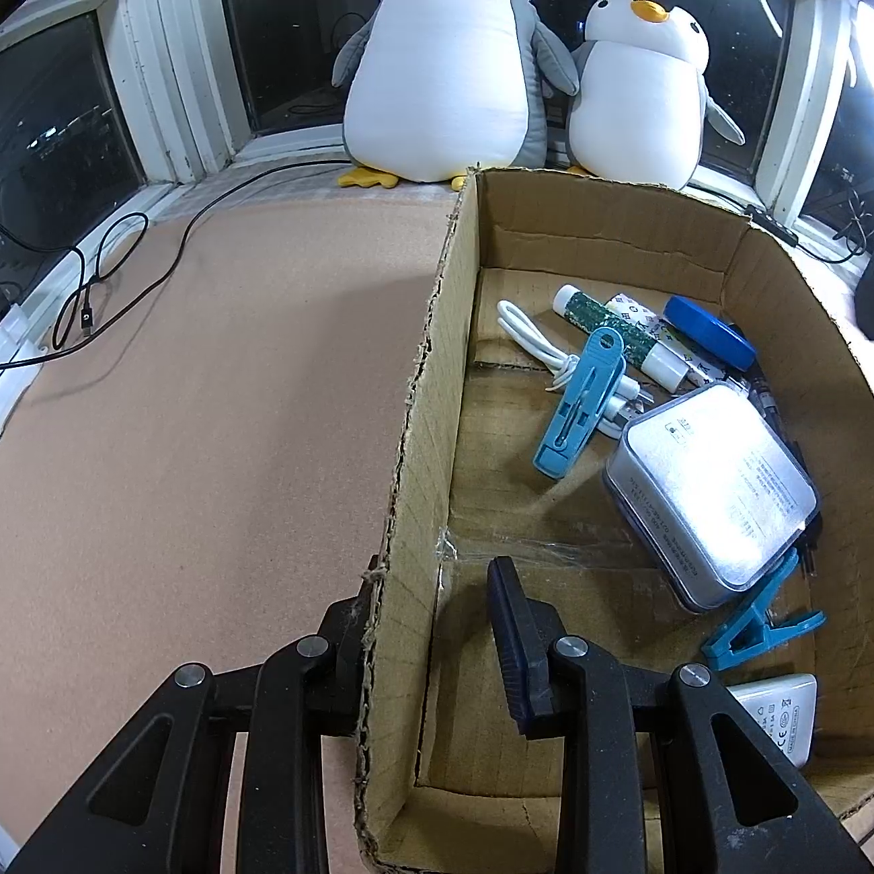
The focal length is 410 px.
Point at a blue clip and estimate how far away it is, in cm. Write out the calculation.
Position in the image: (601, 365)
Opposite edges: (563, 394), (603, 413)
Size in the image = sqrt((603 - 563)^2 + (413 - 394)^2) = 44 px
True size: about 1.5 cm
Distance from the camera = focal length * true size / size in the image = 410 * 1.5 / 44 = 14.0 cm
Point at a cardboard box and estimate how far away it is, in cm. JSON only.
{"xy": [452, 793], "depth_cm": 9.5}
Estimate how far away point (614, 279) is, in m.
0.207
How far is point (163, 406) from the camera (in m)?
0.182
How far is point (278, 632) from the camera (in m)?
0.128
